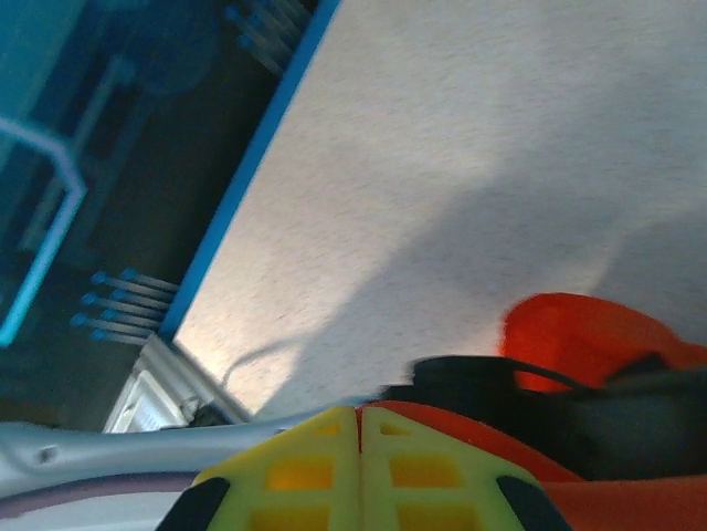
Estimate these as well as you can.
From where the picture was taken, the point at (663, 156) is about 39.2 cm away.
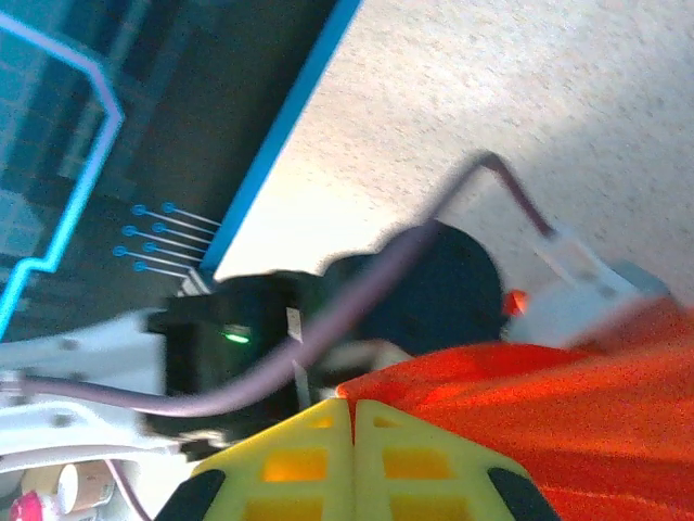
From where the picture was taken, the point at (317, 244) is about 55.9 cm away.
